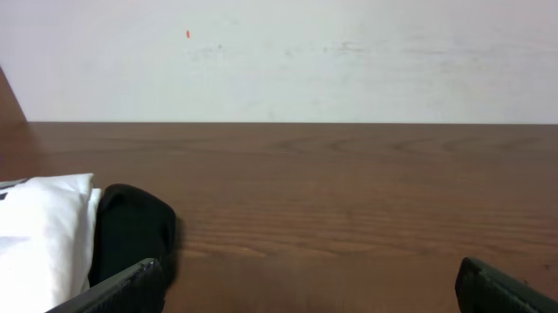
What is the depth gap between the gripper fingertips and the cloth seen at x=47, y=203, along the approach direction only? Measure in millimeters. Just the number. 145
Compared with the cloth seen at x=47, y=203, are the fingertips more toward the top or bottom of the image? bottom
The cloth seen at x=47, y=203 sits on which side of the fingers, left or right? left
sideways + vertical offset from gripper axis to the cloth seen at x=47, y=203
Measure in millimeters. left by 217 / down by 70
